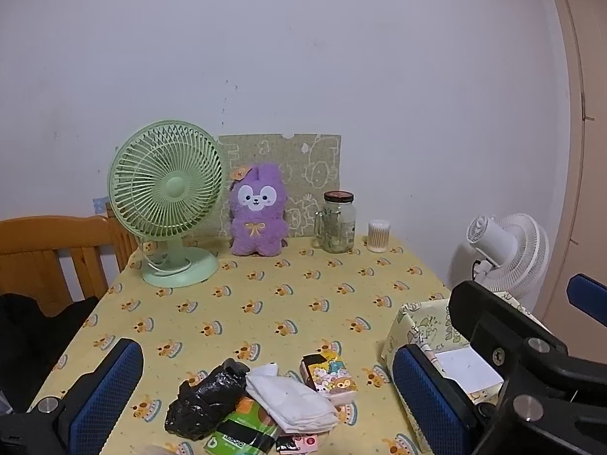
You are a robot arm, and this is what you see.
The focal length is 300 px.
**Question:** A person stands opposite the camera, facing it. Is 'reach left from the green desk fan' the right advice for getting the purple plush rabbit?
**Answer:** yes

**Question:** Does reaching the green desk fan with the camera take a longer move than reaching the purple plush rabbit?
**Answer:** no

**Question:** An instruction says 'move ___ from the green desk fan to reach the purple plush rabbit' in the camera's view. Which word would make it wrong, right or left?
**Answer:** left

